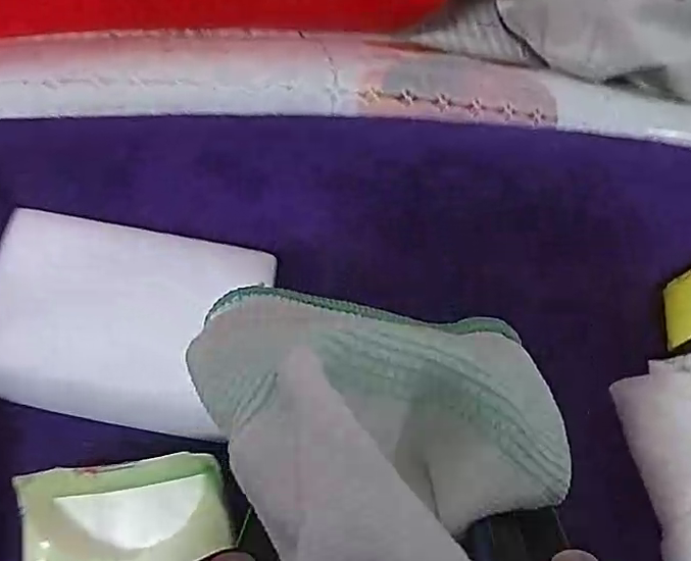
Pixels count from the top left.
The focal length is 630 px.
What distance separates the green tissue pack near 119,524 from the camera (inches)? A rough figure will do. 5 in.
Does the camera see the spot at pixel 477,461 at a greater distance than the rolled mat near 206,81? No.
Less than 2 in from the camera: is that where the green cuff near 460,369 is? No.
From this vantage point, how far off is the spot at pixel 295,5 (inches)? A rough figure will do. 10 in.
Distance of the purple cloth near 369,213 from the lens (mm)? 218 mm.
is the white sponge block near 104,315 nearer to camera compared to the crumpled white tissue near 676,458 Yes.
